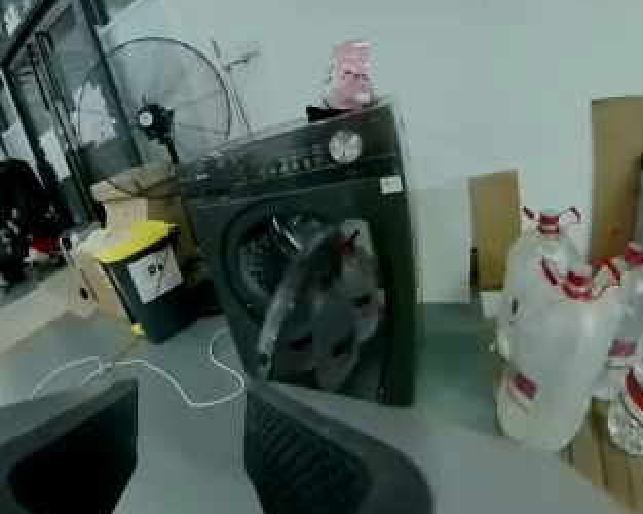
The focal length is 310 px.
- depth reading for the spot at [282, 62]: 4ft
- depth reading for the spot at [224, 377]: 4ft
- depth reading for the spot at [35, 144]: 7ft
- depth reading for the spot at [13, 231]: 7ft
